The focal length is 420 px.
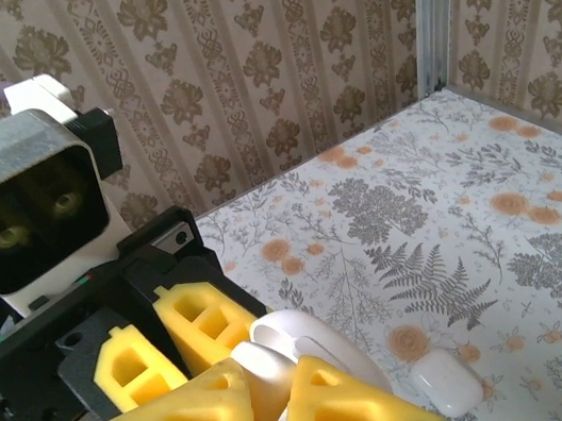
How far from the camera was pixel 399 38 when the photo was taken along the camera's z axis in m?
0.76

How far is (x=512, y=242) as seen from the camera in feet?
1.61

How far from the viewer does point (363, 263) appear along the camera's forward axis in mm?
522

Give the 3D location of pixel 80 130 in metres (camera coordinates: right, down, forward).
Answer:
(-0.063, -0.025, 0.128)

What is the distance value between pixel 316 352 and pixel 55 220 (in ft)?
0.27

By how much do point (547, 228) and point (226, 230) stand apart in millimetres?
418

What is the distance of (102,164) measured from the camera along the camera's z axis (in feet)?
0.46

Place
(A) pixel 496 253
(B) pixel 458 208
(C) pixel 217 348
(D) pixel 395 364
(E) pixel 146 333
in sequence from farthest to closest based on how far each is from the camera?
(B) pixel 458 208 > (A) pixel 496 253 > (D) pixel 395 364 > (E) pixel 146 333 > (C) pixel 217 348

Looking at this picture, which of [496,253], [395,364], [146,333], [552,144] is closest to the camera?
[146,333]

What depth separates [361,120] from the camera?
0.82 metres

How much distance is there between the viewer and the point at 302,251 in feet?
1.84

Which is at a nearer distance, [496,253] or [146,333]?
[146,333]

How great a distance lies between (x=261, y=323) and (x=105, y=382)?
0.05 meters

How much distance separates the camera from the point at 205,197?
742 mm

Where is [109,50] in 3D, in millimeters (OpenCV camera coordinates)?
(-232, -216, 554)

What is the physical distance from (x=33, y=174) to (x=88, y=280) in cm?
6.0

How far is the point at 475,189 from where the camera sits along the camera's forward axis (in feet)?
1.86

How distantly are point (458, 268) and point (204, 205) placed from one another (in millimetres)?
440

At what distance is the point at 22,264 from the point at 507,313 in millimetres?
448

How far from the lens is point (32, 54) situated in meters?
0.52

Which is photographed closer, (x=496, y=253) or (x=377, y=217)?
(x=496, y=253)

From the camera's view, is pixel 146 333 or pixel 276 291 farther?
pixel 276 291

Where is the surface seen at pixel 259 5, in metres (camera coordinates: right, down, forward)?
(-0.033, -0.301, 0.618)
